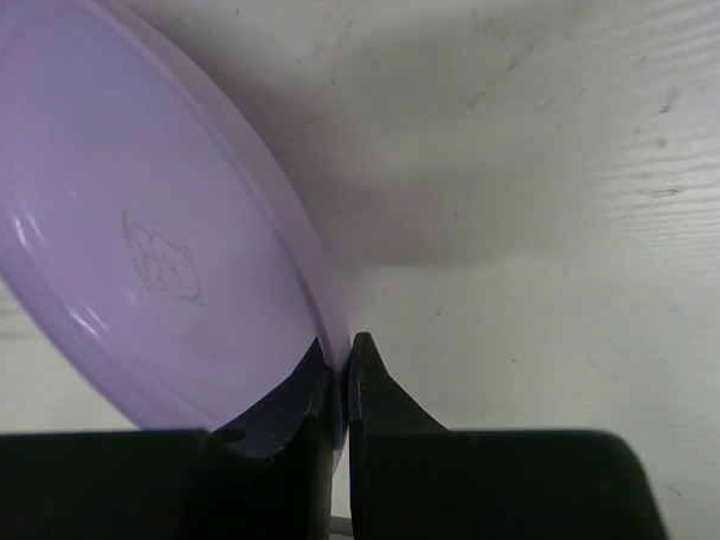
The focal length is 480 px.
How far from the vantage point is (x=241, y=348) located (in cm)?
18.2

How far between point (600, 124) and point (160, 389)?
199mm

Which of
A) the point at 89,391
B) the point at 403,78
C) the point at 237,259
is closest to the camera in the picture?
the point at 403,78

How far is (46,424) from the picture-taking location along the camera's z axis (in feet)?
1.12

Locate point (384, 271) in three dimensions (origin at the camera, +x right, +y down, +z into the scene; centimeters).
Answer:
(0.9, 0.1, 17.0)

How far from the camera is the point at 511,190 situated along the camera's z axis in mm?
140

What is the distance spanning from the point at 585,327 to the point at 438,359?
0.181 feet

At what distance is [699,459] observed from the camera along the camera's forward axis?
0.17 metres

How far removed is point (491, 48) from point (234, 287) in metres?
0.11

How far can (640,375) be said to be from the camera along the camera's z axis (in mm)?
160

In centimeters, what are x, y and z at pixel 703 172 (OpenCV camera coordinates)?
(8.9, -2.5, 12.2)

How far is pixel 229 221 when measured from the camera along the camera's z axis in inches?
5.99

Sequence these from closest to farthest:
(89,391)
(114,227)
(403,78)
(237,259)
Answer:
1. (403,78)
2. (237,259)
3. (114,227)
4. (89,391)

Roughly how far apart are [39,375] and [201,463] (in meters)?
0.34

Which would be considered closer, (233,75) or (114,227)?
(233,75)

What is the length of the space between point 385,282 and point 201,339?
0.260ft

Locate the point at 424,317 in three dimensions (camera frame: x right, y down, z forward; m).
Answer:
(0.024, 0.018, 0.176)

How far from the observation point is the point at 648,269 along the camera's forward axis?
0.458 feet

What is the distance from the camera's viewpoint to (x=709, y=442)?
167 mm

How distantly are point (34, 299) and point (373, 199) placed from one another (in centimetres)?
16.4

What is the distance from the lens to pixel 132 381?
214 mm

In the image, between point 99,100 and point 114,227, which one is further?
point 114,227
